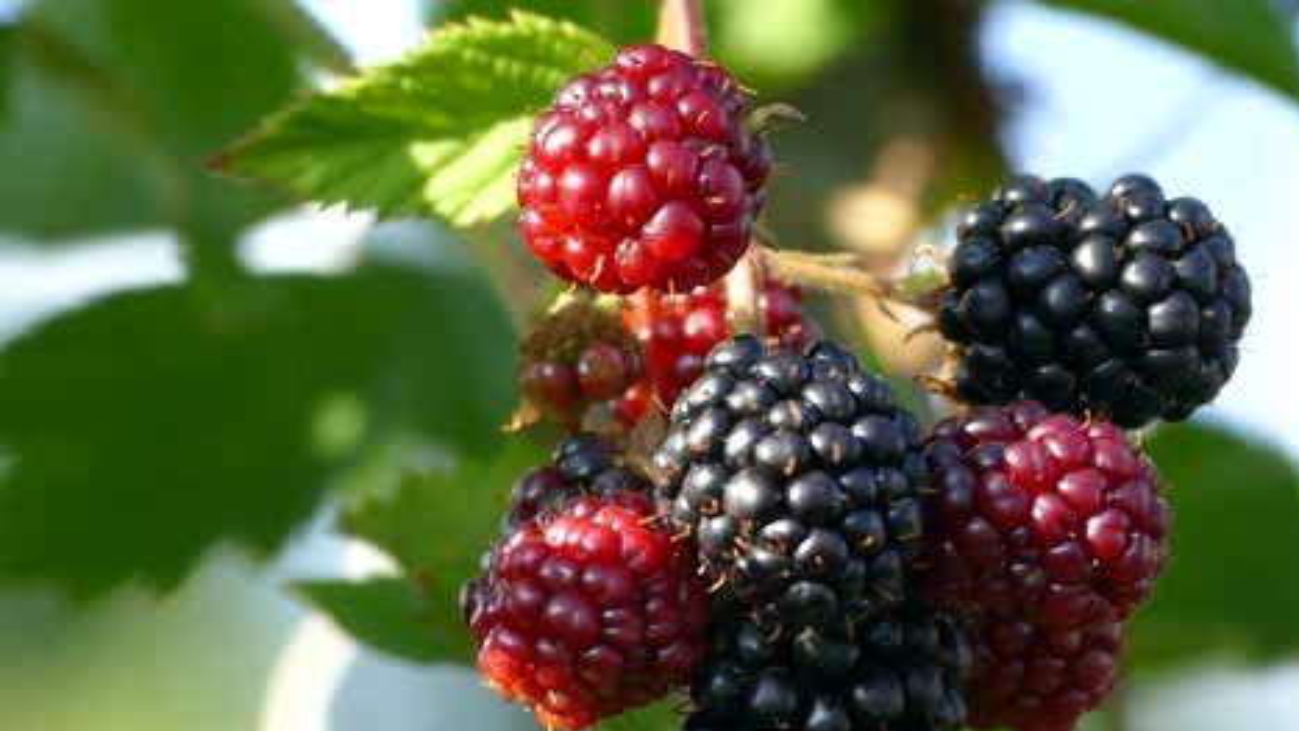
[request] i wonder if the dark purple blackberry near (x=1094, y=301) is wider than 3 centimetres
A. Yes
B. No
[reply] B
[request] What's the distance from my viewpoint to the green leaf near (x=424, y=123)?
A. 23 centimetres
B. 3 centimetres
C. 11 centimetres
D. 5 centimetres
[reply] A
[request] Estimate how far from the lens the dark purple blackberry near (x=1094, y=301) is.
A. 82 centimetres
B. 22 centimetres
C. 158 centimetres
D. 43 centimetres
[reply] B
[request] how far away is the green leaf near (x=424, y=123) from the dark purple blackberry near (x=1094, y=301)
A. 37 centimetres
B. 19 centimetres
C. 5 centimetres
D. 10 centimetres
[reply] C
